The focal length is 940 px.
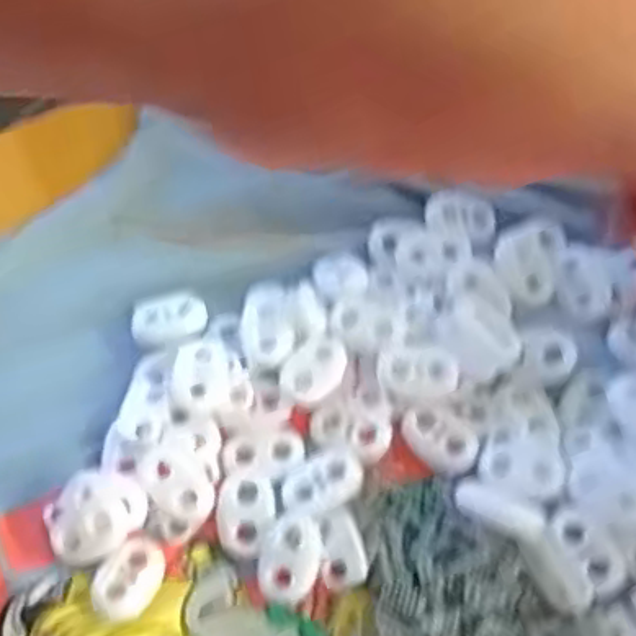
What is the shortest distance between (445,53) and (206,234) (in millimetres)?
186

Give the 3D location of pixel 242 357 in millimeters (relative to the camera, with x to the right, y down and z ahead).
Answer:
(-21, 11, 261)

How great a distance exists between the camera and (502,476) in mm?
249

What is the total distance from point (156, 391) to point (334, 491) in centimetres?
5.6

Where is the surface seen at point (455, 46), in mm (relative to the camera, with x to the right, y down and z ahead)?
(16, -31, 111)

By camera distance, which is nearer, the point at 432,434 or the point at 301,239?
the point at 432,434

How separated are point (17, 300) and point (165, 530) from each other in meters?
0.09

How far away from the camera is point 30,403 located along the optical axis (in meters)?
0.26

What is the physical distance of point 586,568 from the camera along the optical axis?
9.48 inches

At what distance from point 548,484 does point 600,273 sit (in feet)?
0.24

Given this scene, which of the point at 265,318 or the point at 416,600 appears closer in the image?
the point at 416,600

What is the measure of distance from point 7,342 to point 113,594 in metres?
0.09

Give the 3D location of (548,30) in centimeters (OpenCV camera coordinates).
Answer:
(2.6, -3.2, 10.9)

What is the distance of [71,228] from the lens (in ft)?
0.95

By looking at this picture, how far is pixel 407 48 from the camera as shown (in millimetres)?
115

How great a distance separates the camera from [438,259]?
0.28 meters

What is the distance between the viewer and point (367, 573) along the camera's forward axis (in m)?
0.24

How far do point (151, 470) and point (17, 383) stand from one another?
0.170ft

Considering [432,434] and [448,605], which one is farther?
[432,434]

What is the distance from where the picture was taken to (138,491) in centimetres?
24.1

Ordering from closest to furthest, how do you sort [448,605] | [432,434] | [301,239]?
[448,605] → [432,434] → [301,239]

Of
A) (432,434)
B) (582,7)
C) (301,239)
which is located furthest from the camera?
(301,239)

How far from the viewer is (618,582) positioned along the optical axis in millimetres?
239
